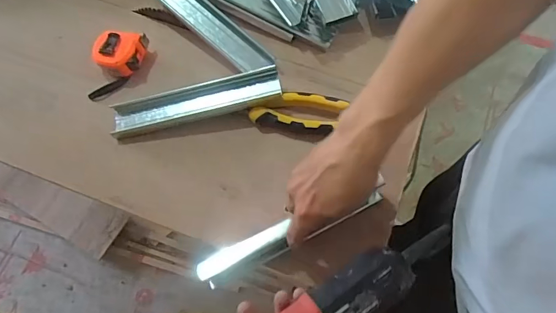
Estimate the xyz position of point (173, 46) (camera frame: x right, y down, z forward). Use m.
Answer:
(-0.160, -0.167, 0.632)

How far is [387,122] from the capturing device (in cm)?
37.0

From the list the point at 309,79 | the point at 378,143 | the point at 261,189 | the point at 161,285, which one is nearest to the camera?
the point at 378,143

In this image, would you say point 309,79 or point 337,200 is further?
point 309,79

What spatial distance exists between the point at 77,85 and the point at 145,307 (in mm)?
808

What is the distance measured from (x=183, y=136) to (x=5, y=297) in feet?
3.377

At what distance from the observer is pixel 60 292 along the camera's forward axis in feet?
3.999

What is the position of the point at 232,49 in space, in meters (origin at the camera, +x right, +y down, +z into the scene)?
(-0.067, -0.157, 0.612)

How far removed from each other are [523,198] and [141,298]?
1150 mm

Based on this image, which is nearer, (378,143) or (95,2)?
(378,143)

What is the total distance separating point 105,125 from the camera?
1.917 feet

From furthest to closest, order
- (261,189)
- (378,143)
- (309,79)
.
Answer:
1. (309,79)
2. (261,189)
3. (378,143)

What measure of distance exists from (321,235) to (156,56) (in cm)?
35.8

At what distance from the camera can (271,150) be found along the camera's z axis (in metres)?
0.563

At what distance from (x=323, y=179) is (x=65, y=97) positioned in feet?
1.370

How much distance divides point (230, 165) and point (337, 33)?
263 millimetres

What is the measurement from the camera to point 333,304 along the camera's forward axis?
0.380 metres

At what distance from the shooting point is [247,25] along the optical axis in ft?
2.044

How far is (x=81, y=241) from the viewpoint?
4.099 ft

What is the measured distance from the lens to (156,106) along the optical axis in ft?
1.913

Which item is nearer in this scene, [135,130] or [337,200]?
[337,200]

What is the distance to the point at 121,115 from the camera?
58.7 cm

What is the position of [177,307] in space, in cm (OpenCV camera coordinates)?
(-29.1, 43.8, 120.2)
